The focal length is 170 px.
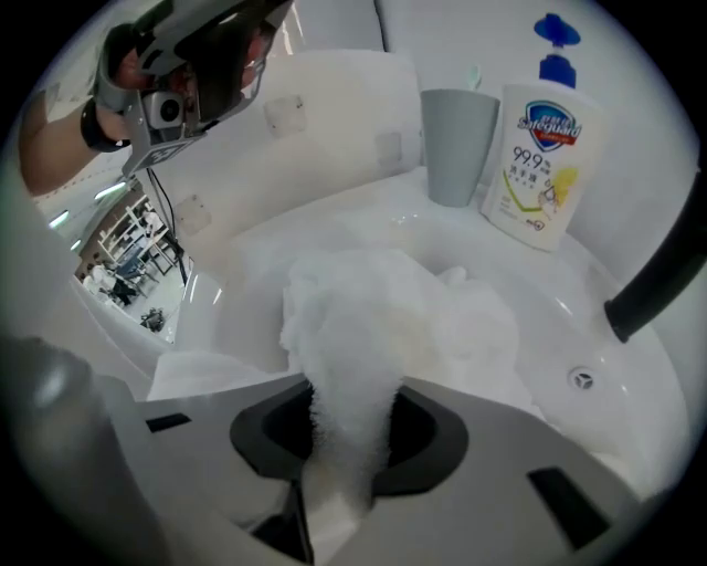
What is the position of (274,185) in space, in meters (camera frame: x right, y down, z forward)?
(-0.124, -0.163, 0.228)

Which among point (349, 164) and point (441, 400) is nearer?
point (441, 400)

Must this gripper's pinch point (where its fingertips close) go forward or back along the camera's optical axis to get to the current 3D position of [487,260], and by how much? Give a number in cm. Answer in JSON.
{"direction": "forward", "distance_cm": 2.1}

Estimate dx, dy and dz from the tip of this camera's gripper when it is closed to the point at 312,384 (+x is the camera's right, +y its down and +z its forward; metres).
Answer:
(-0.016, 0.003, -0.019)

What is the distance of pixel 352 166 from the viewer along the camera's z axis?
10.25 inches

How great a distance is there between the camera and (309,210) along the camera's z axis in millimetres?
204

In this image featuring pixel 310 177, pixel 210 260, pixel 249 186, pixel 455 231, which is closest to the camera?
pixel 455 231

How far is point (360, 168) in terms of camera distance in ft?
0.879

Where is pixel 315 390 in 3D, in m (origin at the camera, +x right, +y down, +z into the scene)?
(-0.022, 0.061, 0.087)

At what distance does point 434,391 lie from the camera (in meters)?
0.073

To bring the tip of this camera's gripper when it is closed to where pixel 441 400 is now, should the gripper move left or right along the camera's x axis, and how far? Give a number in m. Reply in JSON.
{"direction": "right", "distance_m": 0.049}

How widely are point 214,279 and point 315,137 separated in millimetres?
251

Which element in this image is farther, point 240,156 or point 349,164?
point 349,164

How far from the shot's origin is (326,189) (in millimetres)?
269

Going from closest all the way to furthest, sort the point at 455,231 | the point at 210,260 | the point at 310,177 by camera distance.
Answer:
the point at 455,231
the point at 210,260
the point at 310,177

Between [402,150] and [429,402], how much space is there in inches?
15.43

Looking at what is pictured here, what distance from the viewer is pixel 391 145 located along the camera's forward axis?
258mm

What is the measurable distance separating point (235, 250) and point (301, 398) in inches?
7.21

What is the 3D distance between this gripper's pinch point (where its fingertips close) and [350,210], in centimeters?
17.0

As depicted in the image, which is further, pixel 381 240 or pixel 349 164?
pixel 349 164

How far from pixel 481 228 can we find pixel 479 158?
0.236 ft

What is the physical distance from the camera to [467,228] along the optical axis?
14.7 centimetres

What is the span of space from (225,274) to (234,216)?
5.38 inches

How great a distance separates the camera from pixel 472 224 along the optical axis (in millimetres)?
148

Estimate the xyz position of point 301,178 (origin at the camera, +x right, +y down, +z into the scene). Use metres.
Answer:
(-0.085, -0.179, 0.240)

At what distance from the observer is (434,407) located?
6.1 cm

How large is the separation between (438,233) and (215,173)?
0.312m
